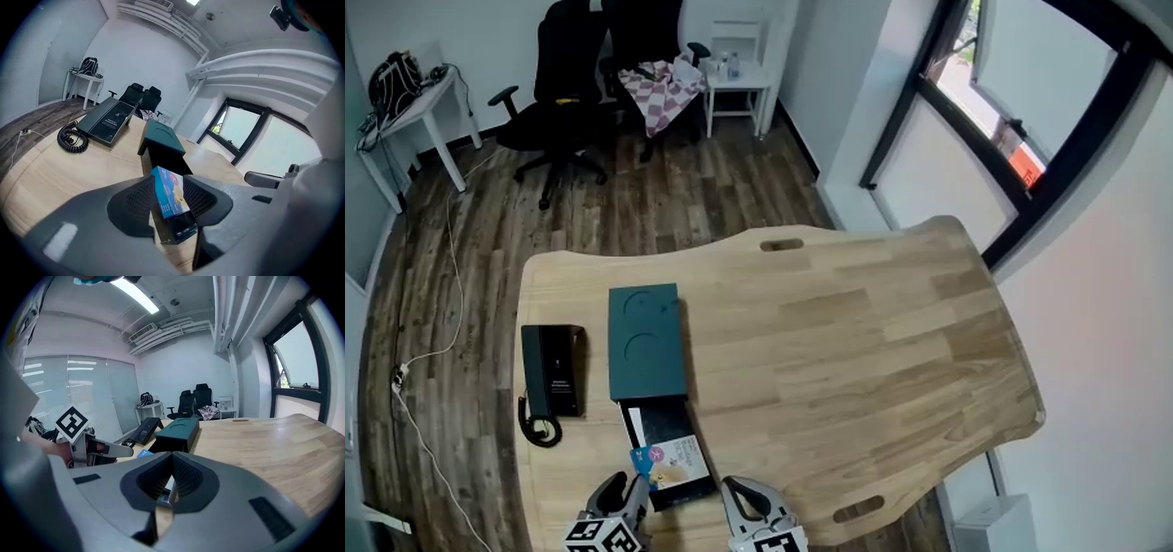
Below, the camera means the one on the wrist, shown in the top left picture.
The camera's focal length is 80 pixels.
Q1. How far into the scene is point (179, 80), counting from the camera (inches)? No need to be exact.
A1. Around 84 in.

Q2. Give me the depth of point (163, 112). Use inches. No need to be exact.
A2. Its depth is about 97 in.

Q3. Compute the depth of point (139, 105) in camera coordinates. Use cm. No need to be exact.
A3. I'd say 195 cm.

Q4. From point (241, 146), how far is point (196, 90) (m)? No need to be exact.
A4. 1.69 m or so.

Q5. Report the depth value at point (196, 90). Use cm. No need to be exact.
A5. Estimated at 193 cm.

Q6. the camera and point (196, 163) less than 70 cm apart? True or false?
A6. True.

